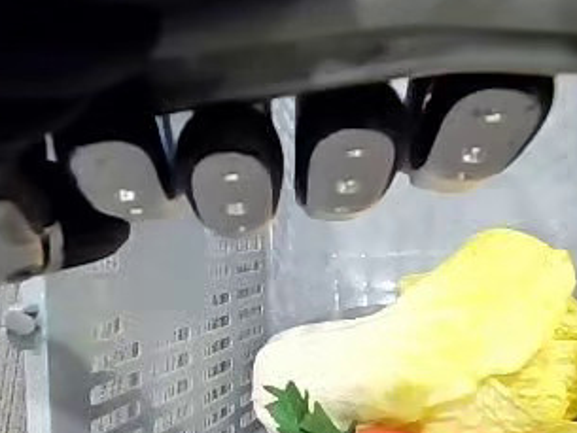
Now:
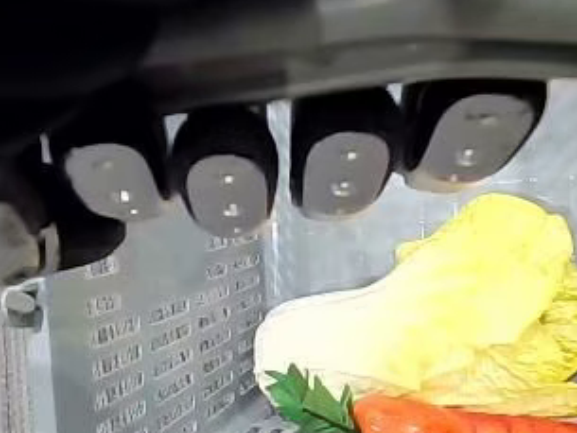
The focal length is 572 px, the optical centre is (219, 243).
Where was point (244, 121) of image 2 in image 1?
on the gripper
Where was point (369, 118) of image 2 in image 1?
on the gripper
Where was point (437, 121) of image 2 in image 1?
on the gripper
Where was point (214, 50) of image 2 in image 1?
on the gripper
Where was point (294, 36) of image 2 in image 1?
on the gripper
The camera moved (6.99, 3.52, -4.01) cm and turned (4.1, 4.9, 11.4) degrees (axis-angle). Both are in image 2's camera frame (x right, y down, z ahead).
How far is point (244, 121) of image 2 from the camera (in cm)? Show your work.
In image 1: it moves with the camera, so can't triangulate
Depth by eye ≈ 7.8 cm
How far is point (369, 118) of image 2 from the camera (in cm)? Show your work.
In image 1: it moves with the camera, so can't triangulate
Depth by eye ≈ 7.5 cm
